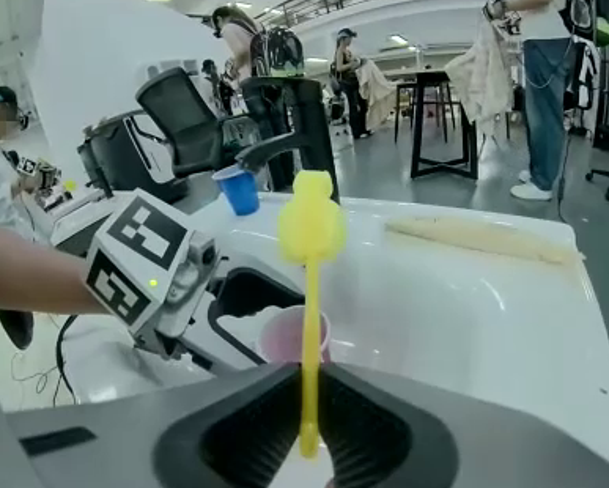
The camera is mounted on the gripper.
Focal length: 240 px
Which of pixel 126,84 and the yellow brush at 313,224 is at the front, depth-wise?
Should be the yellow brush at 313,224.

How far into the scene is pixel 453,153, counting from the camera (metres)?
Maybe 2.010 metres.

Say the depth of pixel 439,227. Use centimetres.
I'd estimate 24.2 centimetres.

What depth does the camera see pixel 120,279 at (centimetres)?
Estimated at 13.5 centimetres.

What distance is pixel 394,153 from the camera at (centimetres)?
I'd estimate 229.4 centimetres.

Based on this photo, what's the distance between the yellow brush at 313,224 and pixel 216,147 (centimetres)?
Looks like 134.3 centimetres.

